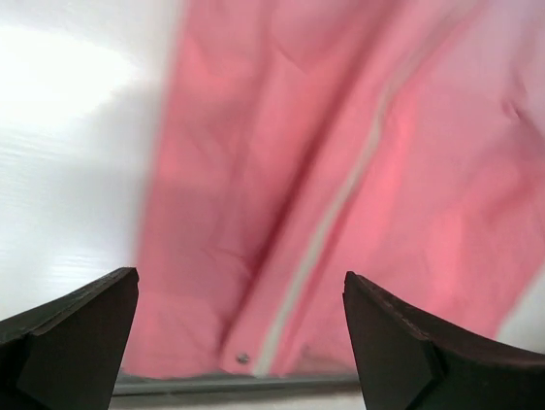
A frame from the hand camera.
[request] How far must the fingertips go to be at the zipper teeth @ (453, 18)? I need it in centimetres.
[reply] about 30.0 cm
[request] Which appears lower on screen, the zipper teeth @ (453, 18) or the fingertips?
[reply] the fingertips
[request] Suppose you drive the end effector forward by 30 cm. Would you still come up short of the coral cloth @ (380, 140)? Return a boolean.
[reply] false
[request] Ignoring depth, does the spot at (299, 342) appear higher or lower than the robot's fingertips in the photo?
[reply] lower
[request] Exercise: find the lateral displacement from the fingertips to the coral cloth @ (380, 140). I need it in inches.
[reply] 4.3 in to the right
